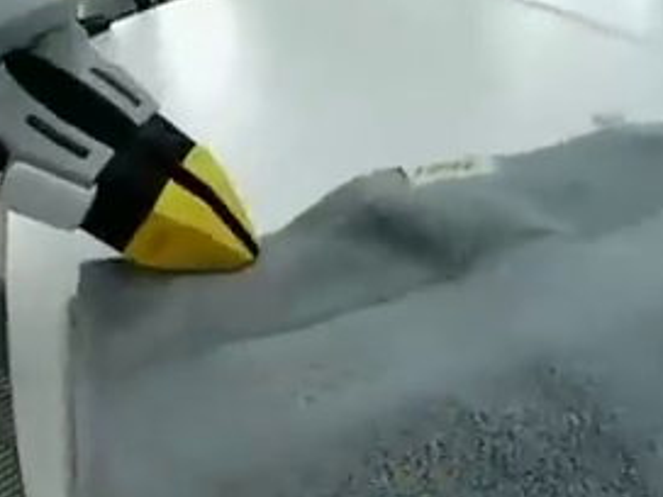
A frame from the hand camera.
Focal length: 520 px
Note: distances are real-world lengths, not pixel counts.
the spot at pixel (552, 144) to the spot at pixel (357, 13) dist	354 millimeters.
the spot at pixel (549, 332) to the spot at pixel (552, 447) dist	39 millimeters.
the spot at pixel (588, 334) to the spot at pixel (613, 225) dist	72 millimeters.
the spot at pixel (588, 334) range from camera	147 millimeters.
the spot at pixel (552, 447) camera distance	122 millimeters.
